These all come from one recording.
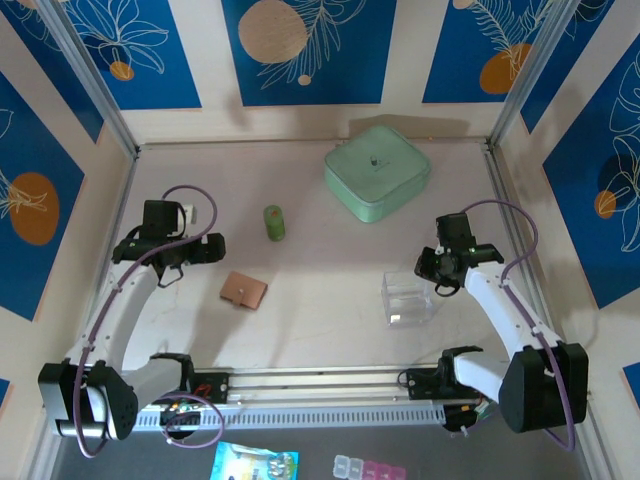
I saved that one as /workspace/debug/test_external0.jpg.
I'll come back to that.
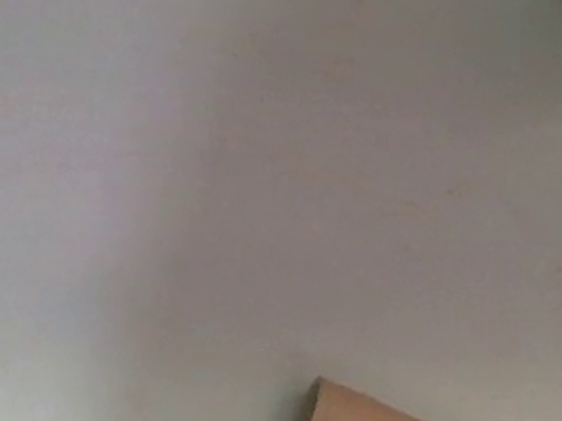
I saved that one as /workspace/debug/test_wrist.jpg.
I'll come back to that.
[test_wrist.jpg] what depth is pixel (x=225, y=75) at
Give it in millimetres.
242
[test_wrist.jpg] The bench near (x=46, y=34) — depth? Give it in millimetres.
231
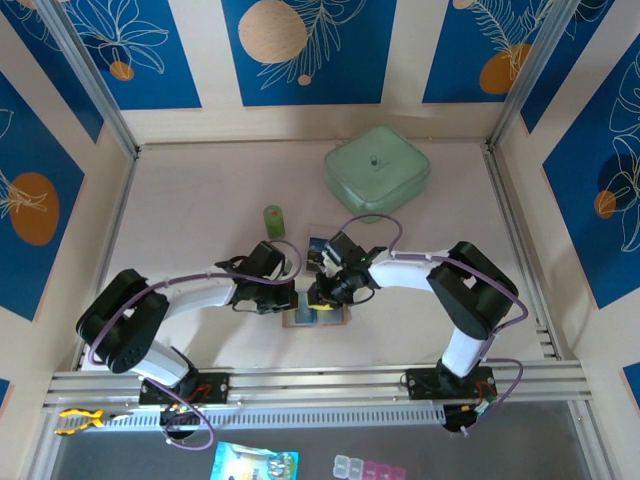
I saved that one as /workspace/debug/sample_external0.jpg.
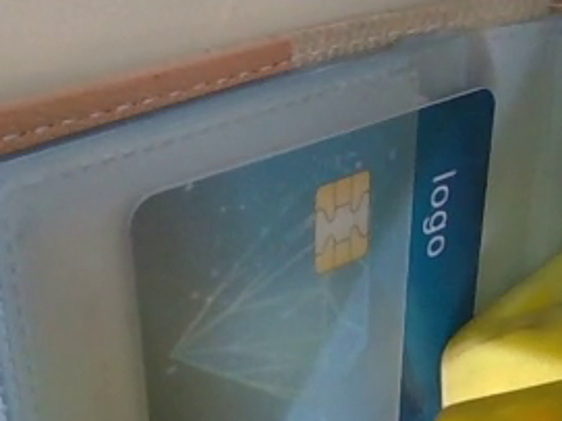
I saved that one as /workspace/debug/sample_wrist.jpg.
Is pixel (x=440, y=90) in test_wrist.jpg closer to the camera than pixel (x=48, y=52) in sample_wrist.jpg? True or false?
False
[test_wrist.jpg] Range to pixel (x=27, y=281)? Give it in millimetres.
222
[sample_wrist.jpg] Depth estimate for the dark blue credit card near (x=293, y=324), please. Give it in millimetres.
98
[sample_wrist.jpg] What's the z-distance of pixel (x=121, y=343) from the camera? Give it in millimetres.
83
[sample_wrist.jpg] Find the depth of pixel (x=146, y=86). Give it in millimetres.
82
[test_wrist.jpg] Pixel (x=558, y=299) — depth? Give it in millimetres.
260
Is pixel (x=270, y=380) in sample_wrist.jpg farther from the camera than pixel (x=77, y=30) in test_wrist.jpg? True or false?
False
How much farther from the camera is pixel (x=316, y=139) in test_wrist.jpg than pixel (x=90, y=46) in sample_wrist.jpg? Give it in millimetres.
169
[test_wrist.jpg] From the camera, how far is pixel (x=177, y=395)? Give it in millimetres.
229
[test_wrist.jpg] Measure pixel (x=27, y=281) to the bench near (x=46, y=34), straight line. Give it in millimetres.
71
